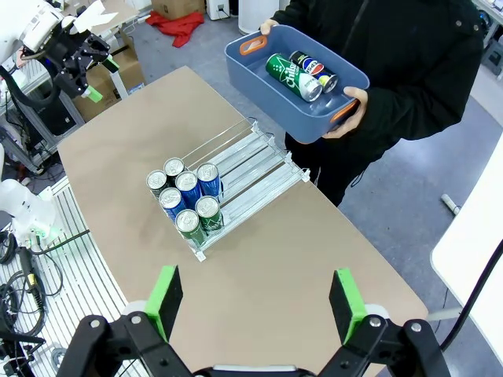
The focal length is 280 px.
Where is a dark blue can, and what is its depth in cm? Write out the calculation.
Pixel: (185, 182)
Edge pixels: (181, 194), (199, 185)
Span in pixels = √((199 − 181)² + (194 − 185)²) = 20 px
Real span ≈ 4.5 cm
Depth = focal length × real span / span in pixels = 280 × 4.5 / 20 = 63.0 cm
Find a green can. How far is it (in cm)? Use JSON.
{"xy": [285, 71], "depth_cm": 58.6}
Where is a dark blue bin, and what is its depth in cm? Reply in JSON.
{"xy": [304, 119], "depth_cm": 50.9}
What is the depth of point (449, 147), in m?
1.959
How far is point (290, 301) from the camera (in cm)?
65.0
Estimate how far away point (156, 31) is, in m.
2.583
